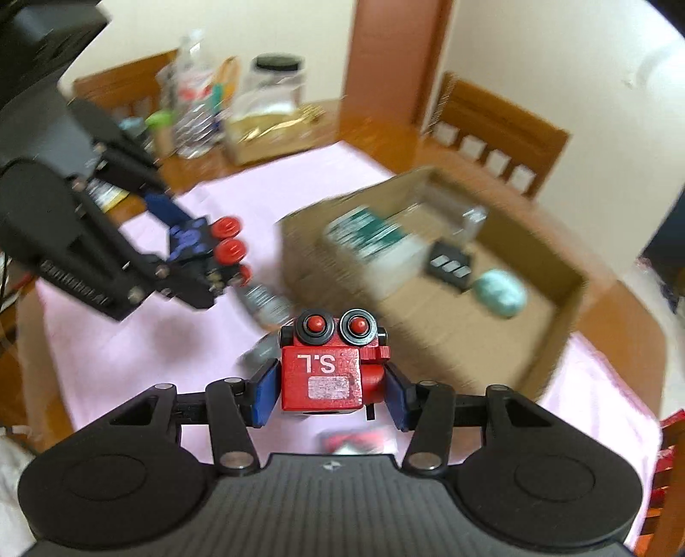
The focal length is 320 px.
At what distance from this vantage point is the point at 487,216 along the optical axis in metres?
0.362

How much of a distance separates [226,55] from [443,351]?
1.320 metres

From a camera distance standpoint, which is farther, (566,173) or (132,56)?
(566,173)

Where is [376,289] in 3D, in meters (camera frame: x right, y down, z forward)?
(0.040, -0.004, 0.283)

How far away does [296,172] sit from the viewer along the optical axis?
18.28 inches

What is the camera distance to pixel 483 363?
0.272m

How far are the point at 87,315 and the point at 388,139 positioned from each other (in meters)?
0.601

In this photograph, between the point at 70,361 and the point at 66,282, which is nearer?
the point at 66,282

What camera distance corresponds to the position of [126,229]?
1.163 feet

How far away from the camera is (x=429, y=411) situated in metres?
0.079

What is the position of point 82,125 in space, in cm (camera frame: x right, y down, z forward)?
(-13.5, -9.2, 11.5)

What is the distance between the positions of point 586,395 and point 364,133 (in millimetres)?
600

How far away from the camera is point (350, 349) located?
130 mm

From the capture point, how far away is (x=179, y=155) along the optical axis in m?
0.486

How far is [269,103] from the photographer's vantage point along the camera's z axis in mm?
460

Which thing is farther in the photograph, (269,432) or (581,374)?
(581,374)

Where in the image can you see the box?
(570, 296)

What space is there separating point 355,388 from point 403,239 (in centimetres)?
20.4
